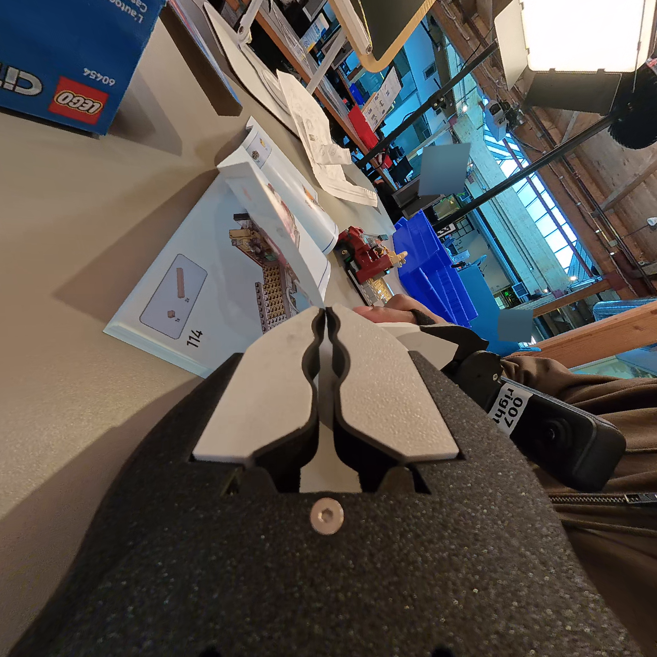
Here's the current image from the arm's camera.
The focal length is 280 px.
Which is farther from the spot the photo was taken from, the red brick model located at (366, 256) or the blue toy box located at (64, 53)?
the red brick model

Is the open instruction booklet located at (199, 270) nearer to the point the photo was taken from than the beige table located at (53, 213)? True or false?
false

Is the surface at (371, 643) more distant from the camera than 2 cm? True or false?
true

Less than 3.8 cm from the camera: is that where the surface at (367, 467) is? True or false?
false

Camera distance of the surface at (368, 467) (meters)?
0.071 m

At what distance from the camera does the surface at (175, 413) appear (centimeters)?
7.3 cm

